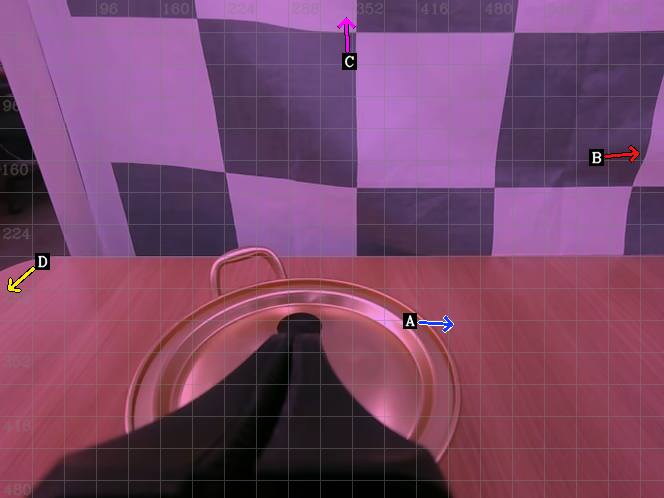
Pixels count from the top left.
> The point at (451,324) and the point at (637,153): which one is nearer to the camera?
the point at (451,324)
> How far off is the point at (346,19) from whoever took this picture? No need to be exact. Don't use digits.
three hundred ninety-eight millimetres
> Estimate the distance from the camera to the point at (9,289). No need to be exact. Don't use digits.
four hundred seven millimetres
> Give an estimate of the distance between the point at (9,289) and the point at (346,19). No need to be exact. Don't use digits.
four hundred thirty-six millimetres
